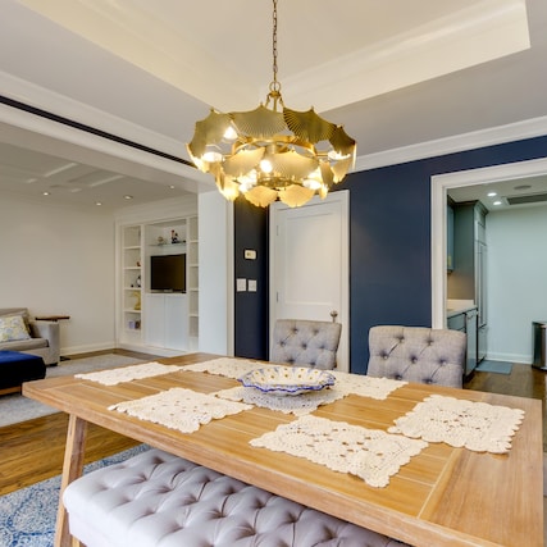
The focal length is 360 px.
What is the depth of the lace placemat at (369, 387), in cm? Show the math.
Endpoints: (332, 372), (407, 383)
Physical size ≈ 33.5 cm
Apparent size = √((407 - 332)² + (383 - 372)²) = 76 px
Distance from the camera = focal length · physical size / apparent size = 360 · 33.5 / 76 = 158.7 cm
